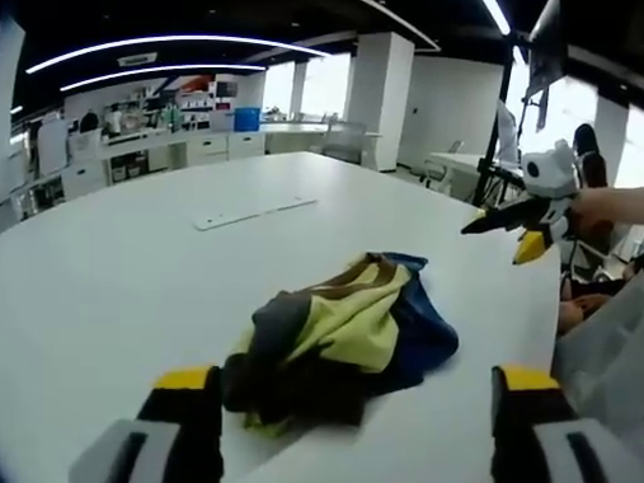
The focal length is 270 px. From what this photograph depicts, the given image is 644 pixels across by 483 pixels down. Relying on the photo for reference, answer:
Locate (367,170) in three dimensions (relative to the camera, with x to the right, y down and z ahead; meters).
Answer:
(0.175, -0.278, 1.023)

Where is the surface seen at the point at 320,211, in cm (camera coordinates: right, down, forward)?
(-0.3, -6.6, 59.1)

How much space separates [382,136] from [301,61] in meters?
3.605

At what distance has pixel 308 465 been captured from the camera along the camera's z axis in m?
0.151

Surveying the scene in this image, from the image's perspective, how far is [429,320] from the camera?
0.855 feet

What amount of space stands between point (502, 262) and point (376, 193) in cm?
40.3

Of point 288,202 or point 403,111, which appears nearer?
point 288,202

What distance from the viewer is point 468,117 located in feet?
13.521

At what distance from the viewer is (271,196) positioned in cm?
65.5

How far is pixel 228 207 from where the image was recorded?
22.74 inches

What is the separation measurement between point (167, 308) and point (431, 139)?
215.69 inches

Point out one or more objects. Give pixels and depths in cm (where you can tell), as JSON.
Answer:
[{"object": "table", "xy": [90, 277]}, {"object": "thin pale strip", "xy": [253, 215], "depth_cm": 54.7}, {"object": "garment", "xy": [337, 341], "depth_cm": 19.8}]

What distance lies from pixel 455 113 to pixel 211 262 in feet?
17.457

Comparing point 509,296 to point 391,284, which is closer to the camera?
point 391,284

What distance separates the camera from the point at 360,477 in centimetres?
14.2

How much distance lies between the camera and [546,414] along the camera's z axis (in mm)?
48

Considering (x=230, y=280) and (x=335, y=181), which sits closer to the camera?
(x=230, y=280)

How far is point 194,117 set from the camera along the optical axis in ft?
17.522
